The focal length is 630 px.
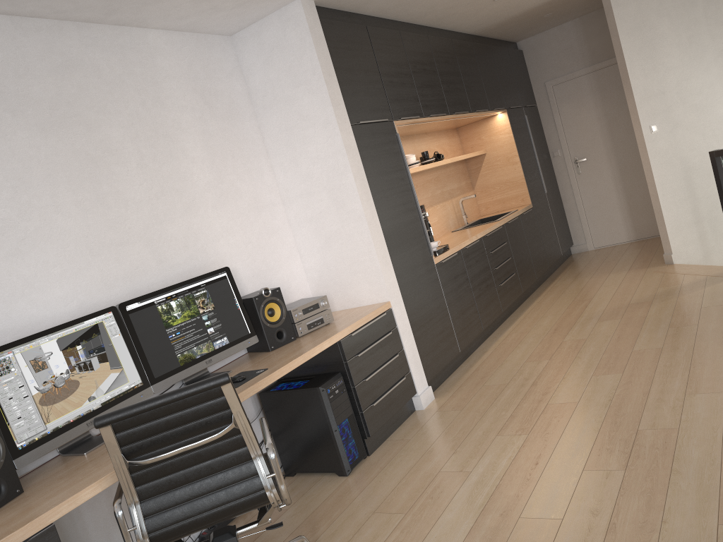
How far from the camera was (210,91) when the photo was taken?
3884 millimetres

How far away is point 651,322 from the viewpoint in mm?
4451

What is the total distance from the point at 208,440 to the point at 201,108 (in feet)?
7.57

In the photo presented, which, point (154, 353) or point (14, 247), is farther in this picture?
point (154, 353)

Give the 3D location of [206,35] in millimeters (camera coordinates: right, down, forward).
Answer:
(-977, -1484, 3946)

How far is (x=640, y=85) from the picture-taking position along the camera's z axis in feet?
18.7

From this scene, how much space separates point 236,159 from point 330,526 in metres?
2.25

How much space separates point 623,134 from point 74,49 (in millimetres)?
6126

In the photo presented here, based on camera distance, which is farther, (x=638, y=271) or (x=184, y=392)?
(x=638, y=271)

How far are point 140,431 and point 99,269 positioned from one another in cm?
116

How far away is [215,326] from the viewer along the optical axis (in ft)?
11.0

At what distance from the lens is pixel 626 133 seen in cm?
726

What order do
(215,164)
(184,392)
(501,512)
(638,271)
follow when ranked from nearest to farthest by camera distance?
(184,392), (501,512), (215,164), (638,271)

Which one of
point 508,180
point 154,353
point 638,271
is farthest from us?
point 508,180

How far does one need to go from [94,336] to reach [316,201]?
69.4 inches

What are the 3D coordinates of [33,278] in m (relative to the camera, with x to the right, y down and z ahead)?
(-1.44, 0.03, 2.75)

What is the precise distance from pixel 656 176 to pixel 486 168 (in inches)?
70.5

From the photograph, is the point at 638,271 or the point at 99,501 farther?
the point at 638,271

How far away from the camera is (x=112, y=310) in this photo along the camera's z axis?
2930mm

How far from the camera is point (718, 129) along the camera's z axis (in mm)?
5911

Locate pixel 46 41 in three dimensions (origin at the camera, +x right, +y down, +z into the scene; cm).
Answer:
(-152, -111, 302)

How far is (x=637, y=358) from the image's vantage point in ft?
12.6

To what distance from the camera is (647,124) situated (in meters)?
5.74
